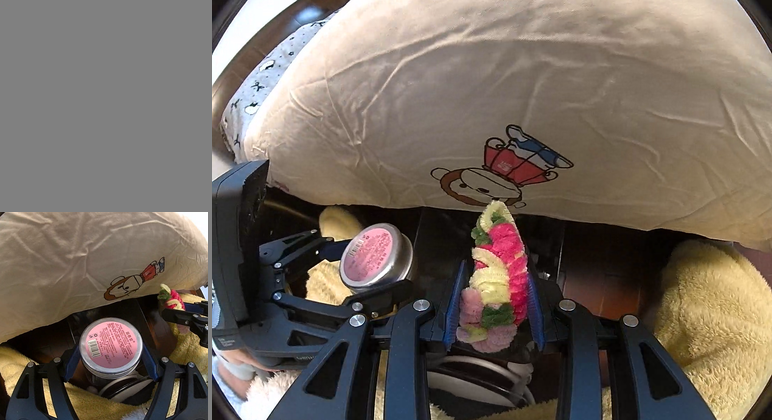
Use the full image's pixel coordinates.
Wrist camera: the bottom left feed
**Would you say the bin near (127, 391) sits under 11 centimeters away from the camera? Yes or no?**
no

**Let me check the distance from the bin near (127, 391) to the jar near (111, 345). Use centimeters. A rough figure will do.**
25 centimeters

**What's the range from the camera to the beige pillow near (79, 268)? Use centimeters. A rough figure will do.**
9 centimeters

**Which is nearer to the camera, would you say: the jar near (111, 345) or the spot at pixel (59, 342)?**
the jar near (111, 345)

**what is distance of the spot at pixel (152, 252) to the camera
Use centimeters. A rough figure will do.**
10 centimeters

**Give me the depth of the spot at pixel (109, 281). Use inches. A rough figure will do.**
5 inches

